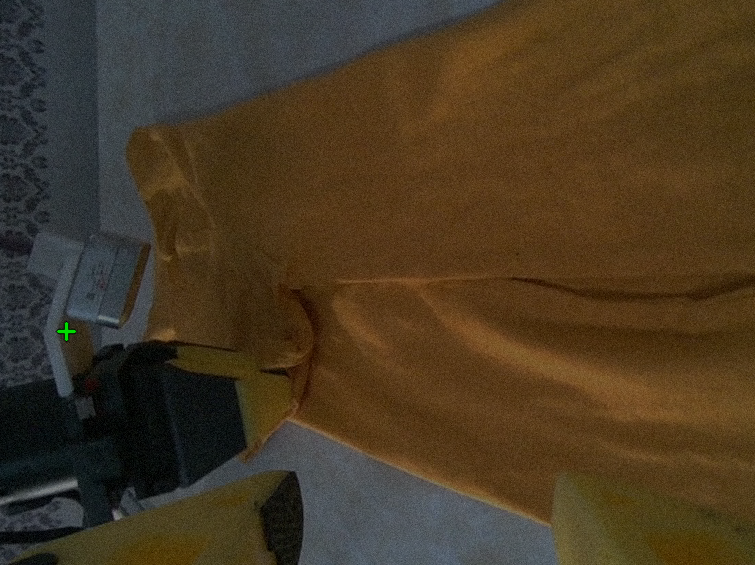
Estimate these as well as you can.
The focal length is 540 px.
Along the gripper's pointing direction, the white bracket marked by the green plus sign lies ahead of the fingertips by 14.8 centimetres.
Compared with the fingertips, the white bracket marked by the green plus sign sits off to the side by 16.6 centimetres left.
